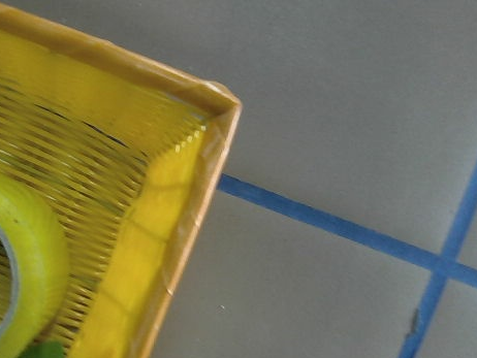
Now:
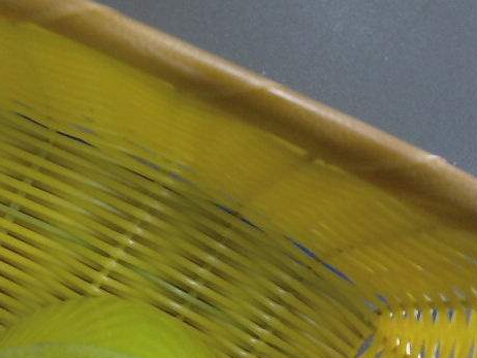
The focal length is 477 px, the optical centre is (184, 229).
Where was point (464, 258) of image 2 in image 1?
[154, 107]
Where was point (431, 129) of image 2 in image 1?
[176, 49]
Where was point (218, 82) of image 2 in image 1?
out of view
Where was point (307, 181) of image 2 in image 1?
[63, 71]
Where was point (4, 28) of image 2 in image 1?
out of view
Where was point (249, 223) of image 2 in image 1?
[60, 115]
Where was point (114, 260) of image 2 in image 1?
out of view
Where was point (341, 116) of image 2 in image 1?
[57, 25]
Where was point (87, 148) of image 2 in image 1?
out of view
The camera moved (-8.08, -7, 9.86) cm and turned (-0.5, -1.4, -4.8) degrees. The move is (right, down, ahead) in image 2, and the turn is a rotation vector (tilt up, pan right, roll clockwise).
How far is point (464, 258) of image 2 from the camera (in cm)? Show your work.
Same point in image 1: (154, 107)
Lens distortion: small
With the camera's turn undone = (154, 107) rotated by (0.5, 1.4, 4.8) degrees = (176, 101)
Parallax in x = 176 - 464 = -288 px
Pixels from centre = 176 - 184 = -8 px
Depth = (focal length * move right - pixels from centre * move ahead) / parallax = (477 * (-8.08) - (-8) * 9.86) / (-288) = (-3854.16 - (-78.88)) / (-288) = -3775.28 / (-288) = 13.1 cm
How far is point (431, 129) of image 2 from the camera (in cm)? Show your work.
Same point in image 1: (176, 49)
Lens distortion: small
With the camera's turn undone = (176, 49) rotated by (0.5, 1.4, 4.8) degrees = (203, 45)
Parallax in x = 203 - 431 = -228 px
Pixels from centre = 203 - 184 = 19 px
Depth = (focal length * move right - pixels from centre * move ahead) / parallax = (477 * (-8.08) - 19 * 9.86) / (-228) = (-3854.16 - 187.34) / (-228) = -4041.5 / (-228) = 17.7 cm
